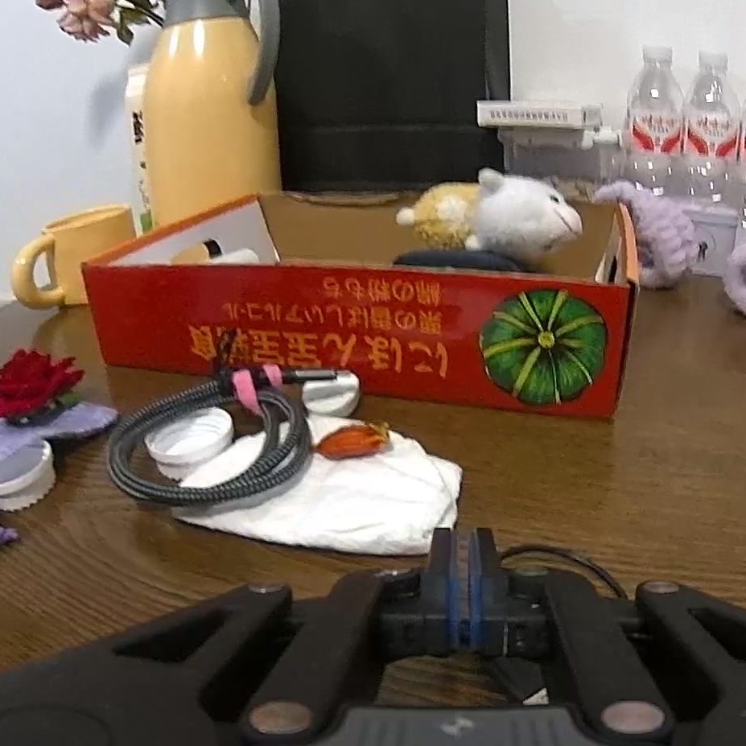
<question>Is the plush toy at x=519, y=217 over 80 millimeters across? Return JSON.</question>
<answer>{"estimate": false}</answer>
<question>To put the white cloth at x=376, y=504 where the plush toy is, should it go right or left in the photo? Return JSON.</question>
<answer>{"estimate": "right"}</answer>
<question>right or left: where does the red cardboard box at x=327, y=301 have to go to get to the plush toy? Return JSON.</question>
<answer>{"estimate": "right"}</answer>
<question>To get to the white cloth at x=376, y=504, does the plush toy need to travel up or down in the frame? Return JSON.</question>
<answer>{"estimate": "down"}</answer>
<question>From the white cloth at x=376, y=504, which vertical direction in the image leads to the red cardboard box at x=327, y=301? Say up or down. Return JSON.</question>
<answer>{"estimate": "up"}</answer>
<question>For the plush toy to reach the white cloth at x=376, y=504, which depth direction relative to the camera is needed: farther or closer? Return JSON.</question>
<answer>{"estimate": "closer"}</answer>
